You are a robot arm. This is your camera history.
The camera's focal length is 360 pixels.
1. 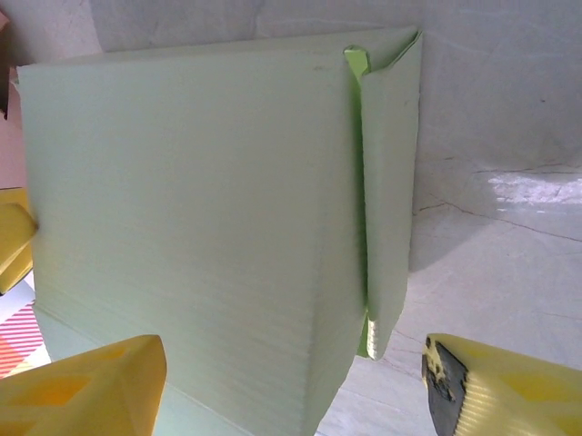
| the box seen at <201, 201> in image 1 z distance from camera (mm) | 99 |
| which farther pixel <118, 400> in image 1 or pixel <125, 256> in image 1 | pixel <125, 256> in image 1 |
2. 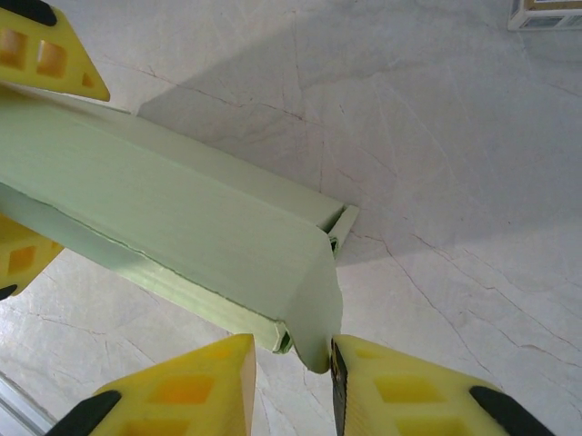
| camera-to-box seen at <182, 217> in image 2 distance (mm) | 84 |
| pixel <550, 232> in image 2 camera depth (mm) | 179 |
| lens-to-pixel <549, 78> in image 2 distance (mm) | 172 |
